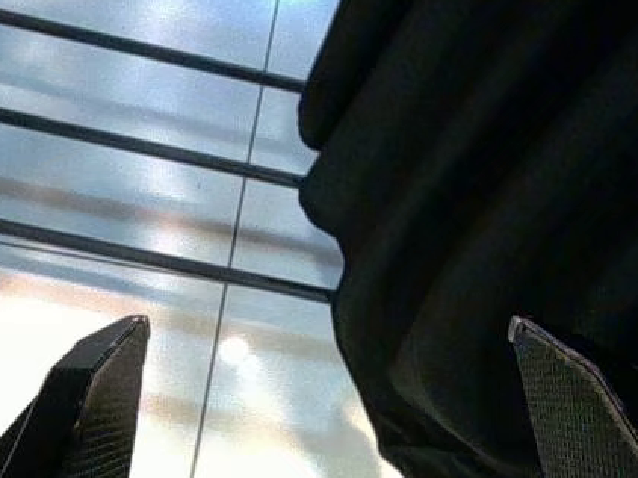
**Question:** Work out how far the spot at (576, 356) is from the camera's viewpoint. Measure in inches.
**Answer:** 4 in.

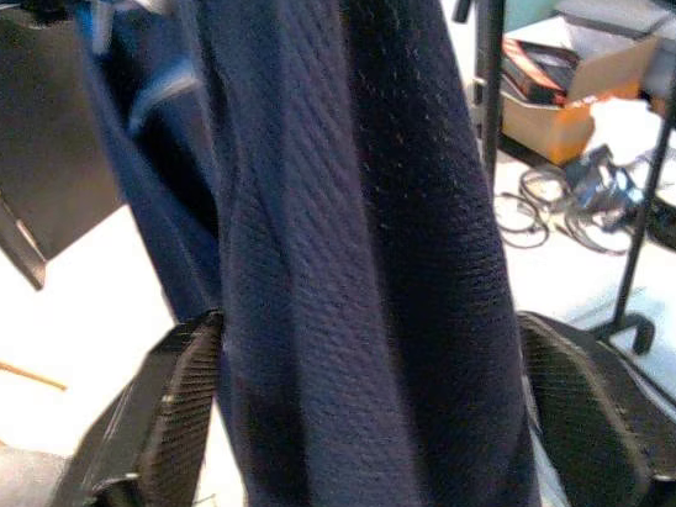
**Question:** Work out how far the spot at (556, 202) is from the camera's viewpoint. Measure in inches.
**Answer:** 48 in.

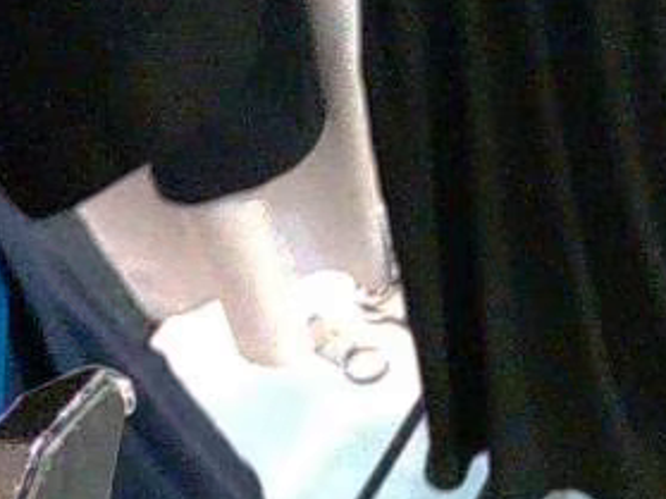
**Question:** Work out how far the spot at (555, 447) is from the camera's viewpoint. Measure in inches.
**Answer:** 31 in.

